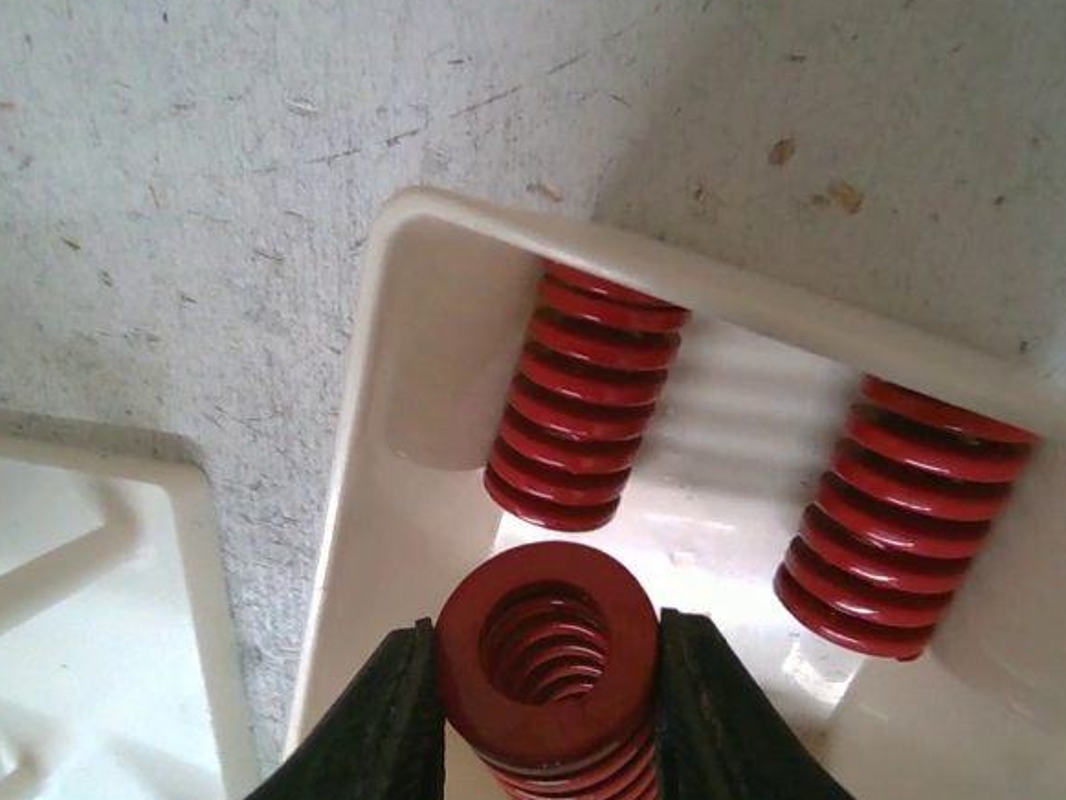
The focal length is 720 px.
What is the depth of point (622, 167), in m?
0.15
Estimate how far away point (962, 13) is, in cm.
12.0
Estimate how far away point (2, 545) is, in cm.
25.4
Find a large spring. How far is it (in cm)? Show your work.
Location: (912, 490)
Edges: (844, 644), (951, 407)
Span in pixels = sqrt((951 - 844)^2 + (644 - 407)^2) = 260 px
True span ≈ 4.6 cm
Distance from the camera = focal length * true span / span in pixels = 720 * 4.6 / 260 = 12.7 cm
